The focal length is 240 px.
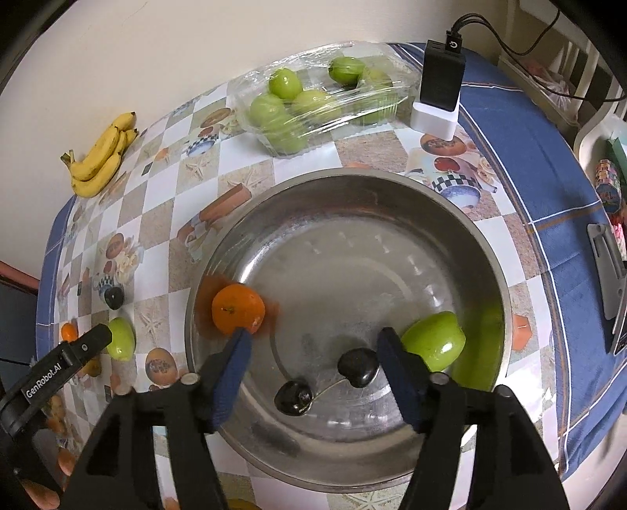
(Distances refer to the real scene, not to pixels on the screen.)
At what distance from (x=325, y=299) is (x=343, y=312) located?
0.055 feet

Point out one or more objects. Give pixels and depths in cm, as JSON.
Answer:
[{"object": "green fruit", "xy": [434, 341], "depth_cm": 12.4}, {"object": "steel bowl", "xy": [395, 184], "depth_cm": 16.2}]

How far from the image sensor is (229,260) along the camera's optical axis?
0.186m

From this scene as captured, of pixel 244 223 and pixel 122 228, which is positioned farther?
pixel 122 228

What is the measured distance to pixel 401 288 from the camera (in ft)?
0.556

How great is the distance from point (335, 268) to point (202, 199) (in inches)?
6.63

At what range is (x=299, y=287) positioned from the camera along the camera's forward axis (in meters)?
0.187

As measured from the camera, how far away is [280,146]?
206 mm

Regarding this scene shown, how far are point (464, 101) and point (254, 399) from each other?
0.401m

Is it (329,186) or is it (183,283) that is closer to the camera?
(329,186)

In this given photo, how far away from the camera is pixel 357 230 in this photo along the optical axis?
187 mm

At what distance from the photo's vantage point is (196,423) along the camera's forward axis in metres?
0.054

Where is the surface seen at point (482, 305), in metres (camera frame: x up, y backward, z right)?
(-0.025, -0.136, 0.119)

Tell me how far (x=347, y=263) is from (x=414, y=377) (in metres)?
0.118

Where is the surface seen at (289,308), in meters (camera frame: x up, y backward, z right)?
(-0.030, -0.184, -0.018)

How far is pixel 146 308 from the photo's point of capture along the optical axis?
0.722 feet

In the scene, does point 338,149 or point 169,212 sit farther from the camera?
point 169,212

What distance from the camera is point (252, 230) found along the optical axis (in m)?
0.187
